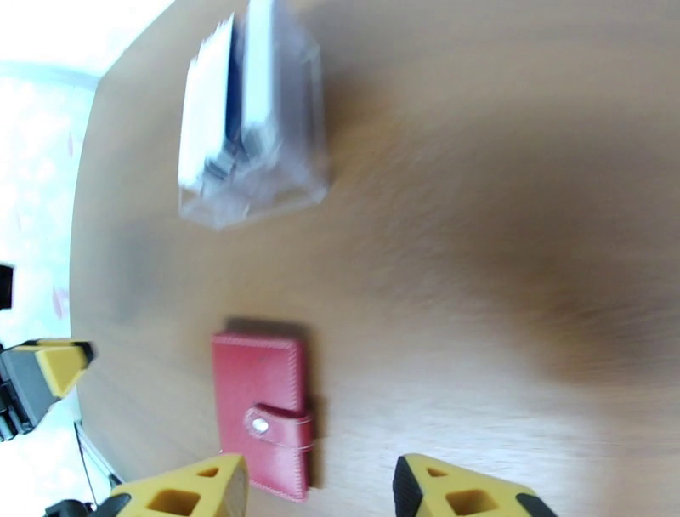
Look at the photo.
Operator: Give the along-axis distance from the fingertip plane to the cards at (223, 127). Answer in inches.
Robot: 4.2 inches
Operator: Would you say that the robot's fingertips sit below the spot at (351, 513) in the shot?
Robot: No
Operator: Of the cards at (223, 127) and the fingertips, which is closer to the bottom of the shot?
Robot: The fingertips
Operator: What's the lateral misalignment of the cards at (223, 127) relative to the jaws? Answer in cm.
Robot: Left by 5.4 centimeters
